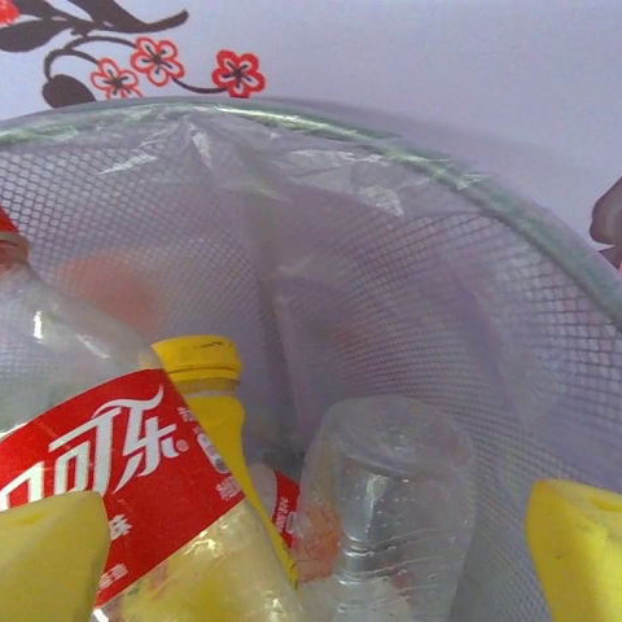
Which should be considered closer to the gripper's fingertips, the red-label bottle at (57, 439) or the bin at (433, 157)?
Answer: red-label bottle
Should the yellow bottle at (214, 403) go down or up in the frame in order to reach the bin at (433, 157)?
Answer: up
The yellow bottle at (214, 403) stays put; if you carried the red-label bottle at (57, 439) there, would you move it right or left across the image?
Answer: right
